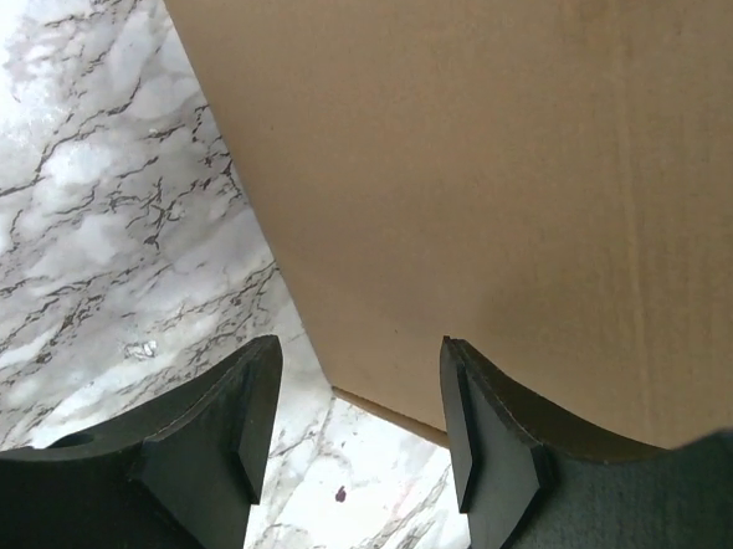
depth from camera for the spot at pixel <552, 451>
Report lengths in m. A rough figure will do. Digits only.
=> 0.06
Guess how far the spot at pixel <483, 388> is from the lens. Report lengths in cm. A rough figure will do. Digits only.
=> 10
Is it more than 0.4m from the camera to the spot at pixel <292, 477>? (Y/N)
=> N
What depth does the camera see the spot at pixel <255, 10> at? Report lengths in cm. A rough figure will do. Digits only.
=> 15
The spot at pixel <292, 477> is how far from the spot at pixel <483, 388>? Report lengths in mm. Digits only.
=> 180
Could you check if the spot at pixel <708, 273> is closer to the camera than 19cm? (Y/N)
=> Y
